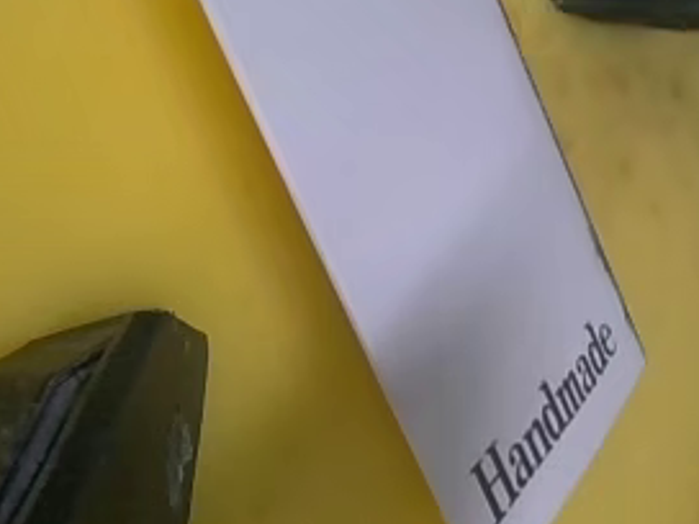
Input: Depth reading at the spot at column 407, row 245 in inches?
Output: 4.9
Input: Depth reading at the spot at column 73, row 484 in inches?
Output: 2.7
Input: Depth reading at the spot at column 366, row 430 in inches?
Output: 4.7
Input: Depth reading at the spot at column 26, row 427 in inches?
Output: 2.8
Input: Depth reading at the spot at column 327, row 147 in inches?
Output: 4.6
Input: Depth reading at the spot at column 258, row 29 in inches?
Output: 4.5
